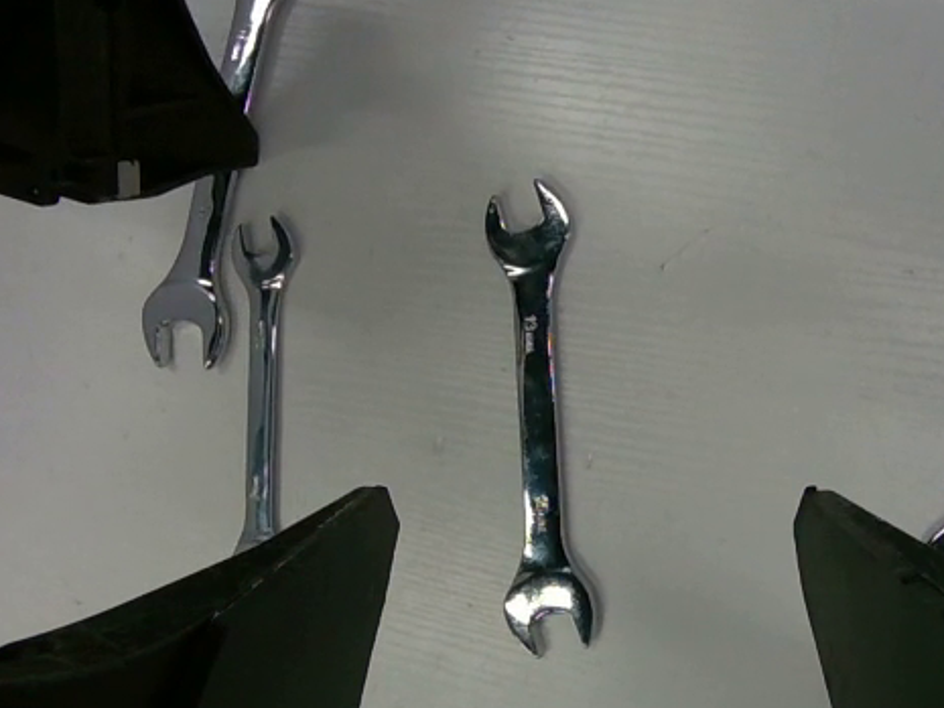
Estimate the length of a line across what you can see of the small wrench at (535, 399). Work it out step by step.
Actual size ≈ 12.8 cm
Edge pixels: (525, 230), (548, 613)
Apparent size = sqrt((548 - 525)^2 + (613 - 230)^2) = 384 px
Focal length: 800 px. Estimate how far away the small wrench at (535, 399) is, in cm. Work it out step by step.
Distance from the camera = focal length * actual size / apparent size = 800 * 12.8 / 384 = 26.7 cm
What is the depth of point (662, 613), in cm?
26.3
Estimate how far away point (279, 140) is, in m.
0.280
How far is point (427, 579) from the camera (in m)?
0.280
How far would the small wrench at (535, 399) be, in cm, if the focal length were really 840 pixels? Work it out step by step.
Distance from the camera = focal length * actual size / apparent size = 840 * 12.8 / 384 = 28.0 cm
